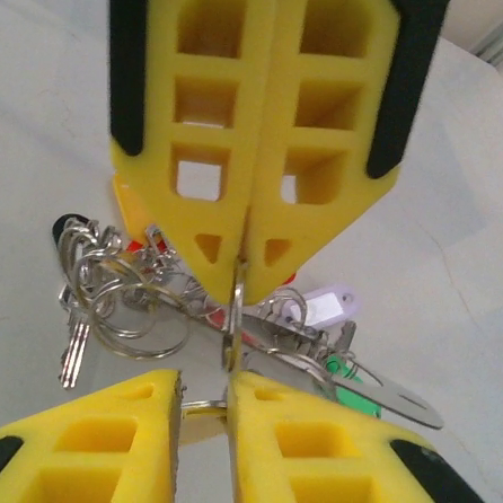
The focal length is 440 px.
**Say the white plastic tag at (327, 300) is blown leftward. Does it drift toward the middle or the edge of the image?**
The middle.

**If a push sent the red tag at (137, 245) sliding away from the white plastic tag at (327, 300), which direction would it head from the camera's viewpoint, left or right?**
Left.

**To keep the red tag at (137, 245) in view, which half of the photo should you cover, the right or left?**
Right.

